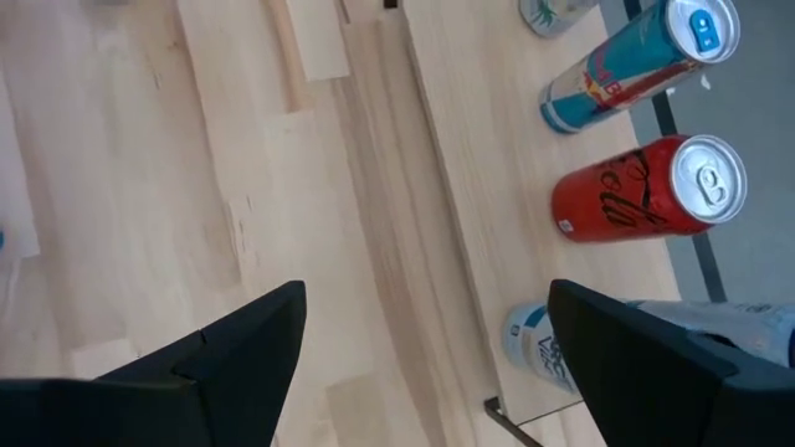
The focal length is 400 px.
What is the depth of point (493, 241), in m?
0.342
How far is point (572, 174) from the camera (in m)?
0.344
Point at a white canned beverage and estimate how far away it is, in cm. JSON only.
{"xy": [544, 19], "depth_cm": 35.0}
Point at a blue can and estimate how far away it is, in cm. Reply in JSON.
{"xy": [680, 37], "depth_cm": 23.6}
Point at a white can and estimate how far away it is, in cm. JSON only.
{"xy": [531, 345], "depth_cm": 29.1}
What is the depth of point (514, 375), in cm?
33.5
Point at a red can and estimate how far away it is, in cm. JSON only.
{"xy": [668, 188], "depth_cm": 23.9}
